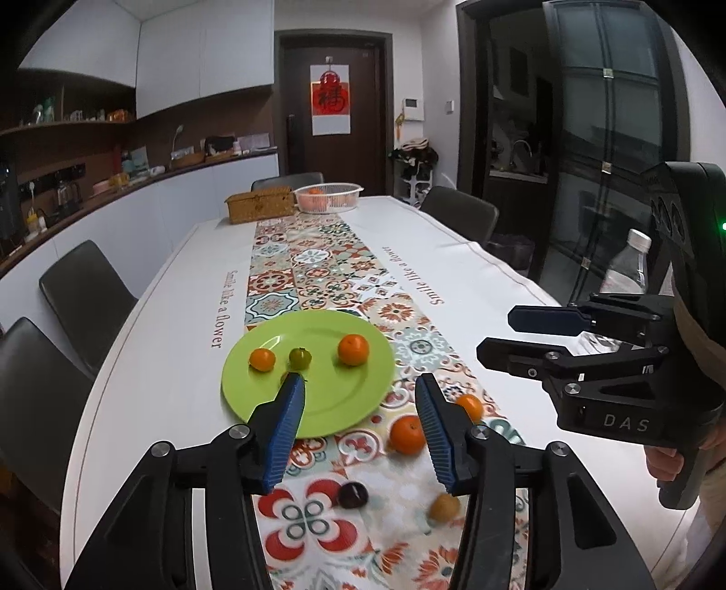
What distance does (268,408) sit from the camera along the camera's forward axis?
0.309 ft

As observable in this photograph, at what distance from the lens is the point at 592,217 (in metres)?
0.95

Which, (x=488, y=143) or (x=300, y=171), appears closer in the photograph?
(x=488, y=143)

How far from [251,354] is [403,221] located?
703 millimetres

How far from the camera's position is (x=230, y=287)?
1.786 feet

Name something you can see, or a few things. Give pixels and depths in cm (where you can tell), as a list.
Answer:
- smaller orange fruit (470, 405)
- small orange fruit (262, 359): 33.2 cm
- wicker box (261, 207): 93.5 cm
- green plate (363, 390): 30.8 cm
- mandarin (353, 350): 33.6 cm
- water bottle (629, 266)

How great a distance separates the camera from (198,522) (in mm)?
175

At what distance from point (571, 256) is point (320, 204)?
50.42 inches

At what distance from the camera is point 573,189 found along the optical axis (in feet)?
3.29

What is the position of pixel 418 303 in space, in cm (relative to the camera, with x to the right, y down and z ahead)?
(10.1, -0.8, 47.6)

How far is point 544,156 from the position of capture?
235.4cm

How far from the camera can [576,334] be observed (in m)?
0.14

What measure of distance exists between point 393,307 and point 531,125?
3.18m

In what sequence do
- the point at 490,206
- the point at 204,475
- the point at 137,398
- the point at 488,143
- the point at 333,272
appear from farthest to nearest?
the point at 488,143 > the point at 490,206 > the point at 333,272 > the point at 137,398 > the point at 204,475

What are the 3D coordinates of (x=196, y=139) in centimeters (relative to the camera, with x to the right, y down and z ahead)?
(-123.6, -127.9, 155.2)

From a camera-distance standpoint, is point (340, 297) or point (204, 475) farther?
point (340, 297)

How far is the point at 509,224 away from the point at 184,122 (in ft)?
9.24

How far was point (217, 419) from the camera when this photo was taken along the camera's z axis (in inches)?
11.15
